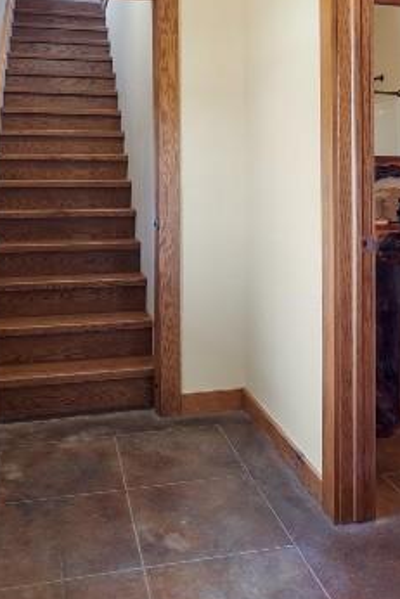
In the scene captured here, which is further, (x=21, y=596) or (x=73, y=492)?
(x=73, y=492)

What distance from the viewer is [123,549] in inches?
89.0

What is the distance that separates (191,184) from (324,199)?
3.46 feet

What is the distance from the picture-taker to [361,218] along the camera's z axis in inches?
85.4

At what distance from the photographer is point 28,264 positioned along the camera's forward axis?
385 centimetres

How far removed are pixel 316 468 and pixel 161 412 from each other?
1005mm

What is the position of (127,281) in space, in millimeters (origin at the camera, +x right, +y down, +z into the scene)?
(-405, -123, 3771)

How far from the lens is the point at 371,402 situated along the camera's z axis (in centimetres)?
231

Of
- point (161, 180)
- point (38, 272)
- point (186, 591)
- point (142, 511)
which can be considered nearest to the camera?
point (186, 591)

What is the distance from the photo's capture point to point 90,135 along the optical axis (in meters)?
4.78

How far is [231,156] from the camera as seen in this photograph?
3.18 m

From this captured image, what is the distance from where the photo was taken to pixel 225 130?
315 centimetres

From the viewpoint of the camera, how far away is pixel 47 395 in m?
3.36

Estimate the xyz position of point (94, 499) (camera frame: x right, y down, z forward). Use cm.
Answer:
(-38, 69, 258)

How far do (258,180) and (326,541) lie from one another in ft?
4.93

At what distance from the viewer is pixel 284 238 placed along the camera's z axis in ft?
8.97

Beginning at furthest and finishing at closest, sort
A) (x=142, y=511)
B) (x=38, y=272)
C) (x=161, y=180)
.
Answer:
(x=38, y=272) > (x=161, y=180) > (x=142, y=511)

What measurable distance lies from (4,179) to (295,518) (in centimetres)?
300

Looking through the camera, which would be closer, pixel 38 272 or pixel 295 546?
pixel 295 546

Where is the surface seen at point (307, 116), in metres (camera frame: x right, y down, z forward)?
(0.40, -0.69, 2.39)

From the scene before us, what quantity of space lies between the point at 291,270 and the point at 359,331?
51 centimetres

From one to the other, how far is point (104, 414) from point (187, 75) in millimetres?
1696

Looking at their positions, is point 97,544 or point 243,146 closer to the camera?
point 97,544
